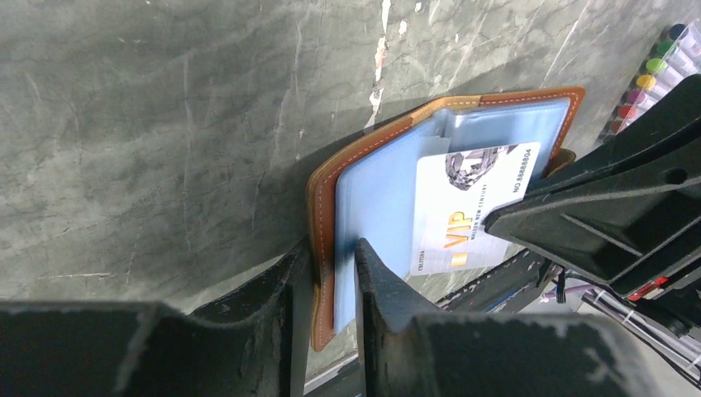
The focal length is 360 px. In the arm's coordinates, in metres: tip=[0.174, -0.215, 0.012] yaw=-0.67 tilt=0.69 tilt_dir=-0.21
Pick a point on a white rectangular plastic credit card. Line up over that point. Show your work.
White rectangular plastic credit card: pixel (463, 208)
Where the gripper would land: (335, 242)
Gap right in the picture ≈ 0.063 m
Gap up in the picture ≈ 0.000 m
Picture right, in the arm's axes = (cos(yaw), sin(yaw)) = (cos(-0.67), sin(-0.67)) = (0.784, -0.621)
Picture up, in the arm's axes = (-sin(yaw), cos(yaw)) = (0.621, 0.784)
Move = gap right · picture right + gap up · picture up = 0.063 · (0.784, -0.621) + 0.000 · (0.621, 0.784) = (0.049, -0.039) m
Goal = tip + move = (0.174, -0.215) + (0.049, -0.039) = (0.223, -0.254) m
Distance to move = √(0.049² + (-0.039)²) = 0.063 m
Already lined up (within 0.02 m)? 0.063 ≥ 0.02, so no
